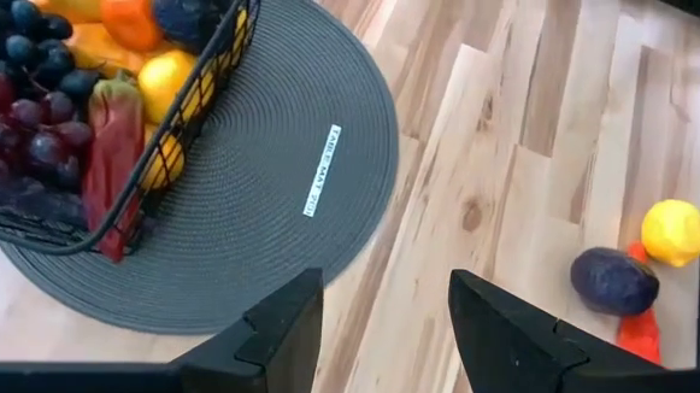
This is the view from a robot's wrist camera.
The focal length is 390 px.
the plum-like dark fruit at column 57, row 101 left/right from fingers: 21 centimeters to the left.
end effector advance needed to reach the plum-like dark fruit at column 57, row 101: 17 centimeters.
the white label at column 316, row 188 forward distance from tips along the tool axis: 25 centimeters.
end effector tip to the plum at column 616, row 283 distance: 30 centimeters.
